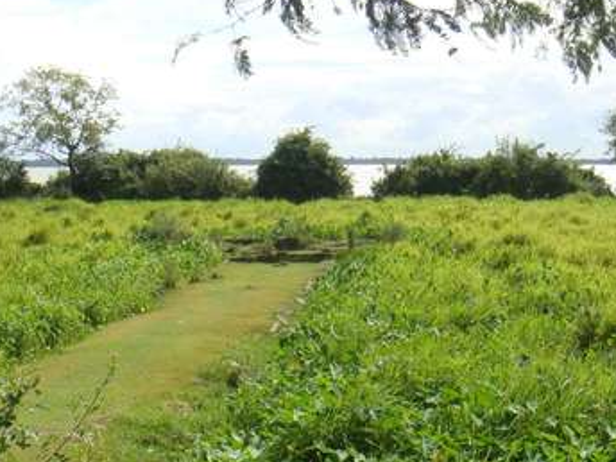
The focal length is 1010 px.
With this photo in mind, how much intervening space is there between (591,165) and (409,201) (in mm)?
12577

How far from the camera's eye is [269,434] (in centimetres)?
624

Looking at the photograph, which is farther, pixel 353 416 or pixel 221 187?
pixel 221 187

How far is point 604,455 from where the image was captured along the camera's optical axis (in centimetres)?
559

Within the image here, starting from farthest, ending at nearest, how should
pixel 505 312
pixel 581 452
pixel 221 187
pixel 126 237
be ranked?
1. pixel 221 187
2. pixel 126 237
3. pixel 505 312
4. pixel 581 452

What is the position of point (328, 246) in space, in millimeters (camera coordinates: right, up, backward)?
(408, -306, -19961)

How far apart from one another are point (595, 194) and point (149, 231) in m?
20.7

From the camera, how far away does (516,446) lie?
5.70 metres

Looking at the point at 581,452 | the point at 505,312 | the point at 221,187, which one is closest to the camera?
the point at 581,452

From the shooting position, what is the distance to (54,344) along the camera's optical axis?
10.3 metres

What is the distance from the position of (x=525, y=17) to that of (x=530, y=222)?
16.0 m

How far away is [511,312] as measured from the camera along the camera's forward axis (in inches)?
394

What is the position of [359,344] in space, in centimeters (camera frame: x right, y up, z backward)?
(43, -97, -853)

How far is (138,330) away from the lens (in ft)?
36.4

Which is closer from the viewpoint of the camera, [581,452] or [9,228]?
[581,452]

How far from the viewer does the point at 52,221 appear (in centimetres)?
2117

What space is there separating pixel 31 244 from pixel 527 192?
20939mm

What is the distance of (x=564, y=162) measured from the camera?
34.8m

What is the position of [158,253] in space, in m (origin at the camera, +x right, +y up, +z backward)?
(-2.46, -0.37, -16.55)

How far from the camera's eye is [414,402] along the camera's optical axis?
22.4ft

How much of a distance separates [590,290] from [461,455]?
5533 mm

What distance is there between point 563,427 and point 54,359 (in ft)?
17.7

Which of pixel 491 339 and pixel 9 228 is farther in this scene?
pixel 9 228
